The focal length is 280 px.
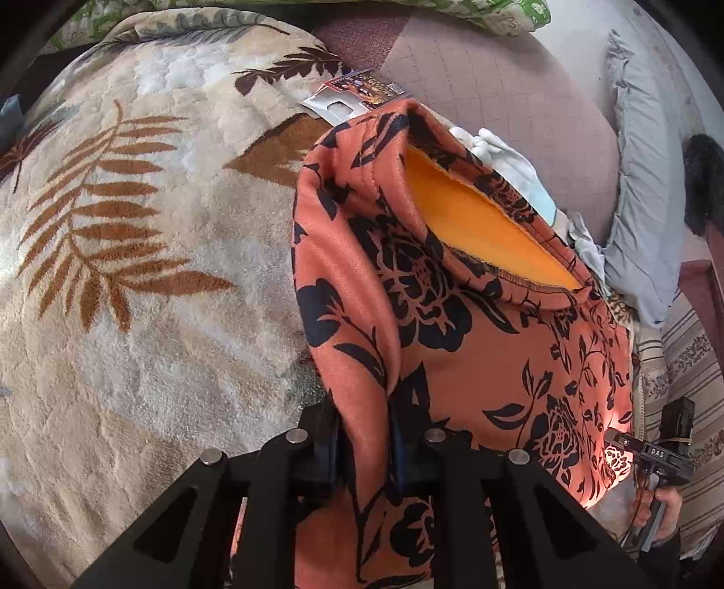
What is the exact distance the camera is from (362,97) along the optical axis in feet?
0.633

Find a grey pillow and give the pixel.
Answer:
(643, 190)

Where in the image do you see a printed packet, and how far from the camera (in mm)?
[358, 93], 192 mm

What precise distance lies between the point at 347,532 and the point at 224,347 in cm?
8.9

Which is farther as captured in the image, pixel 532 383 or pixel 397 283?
pixel 532 383

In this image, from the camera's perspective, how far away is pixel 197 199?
0.121 meters

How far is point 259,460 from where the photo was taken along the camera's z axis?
0.066 metres

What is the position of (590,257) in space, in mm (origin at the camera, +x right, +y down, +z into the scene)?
(342, -83, 305)

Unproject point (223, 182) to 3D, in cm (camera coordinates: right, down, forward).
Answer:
(-7.7, -7.3, 13.0)

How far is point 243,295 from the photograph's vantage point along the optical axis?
0.394ft

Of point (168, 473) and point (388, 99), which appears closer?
point (168, 473)

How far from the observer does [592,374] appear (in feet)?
0.690

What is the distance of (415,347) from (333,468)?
0.223ft

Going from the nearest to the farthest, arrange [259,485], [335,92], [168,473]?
1. [259,485]
2. [168,473]
3. [335,92]

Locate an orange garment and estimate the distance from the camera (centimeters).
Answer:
[453, 326], 13.6 centimeters

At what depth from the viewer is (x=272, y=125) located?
0.505ft

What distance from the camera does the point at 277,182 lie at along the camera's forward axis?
0.145 meters

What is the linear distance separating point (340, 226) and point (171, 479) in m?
0.128

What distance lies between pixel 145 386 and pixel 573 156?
0.502 m

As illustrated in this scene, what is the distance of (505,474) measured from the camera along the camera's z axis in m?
0.061
